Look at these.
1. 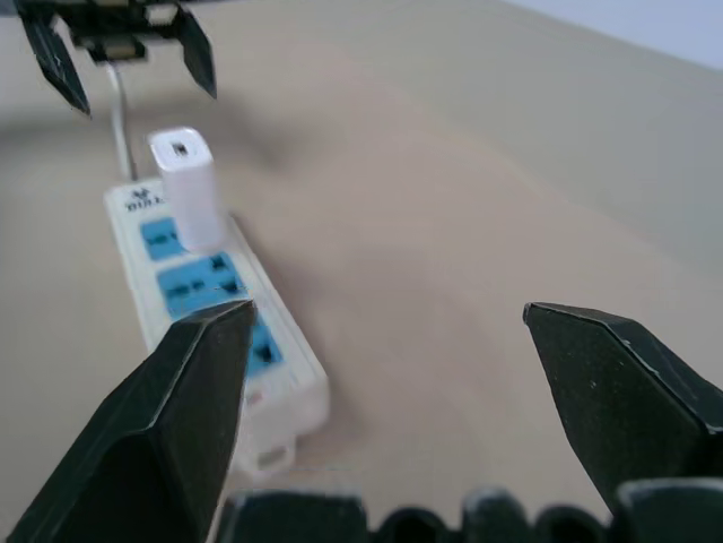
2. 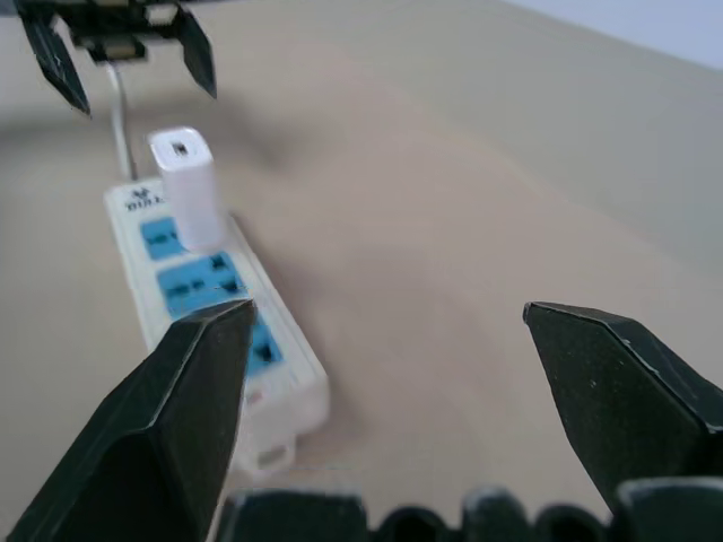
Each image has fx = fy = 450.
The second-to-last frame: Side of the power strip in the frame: left.
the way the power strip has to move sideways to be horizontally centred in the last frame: right.
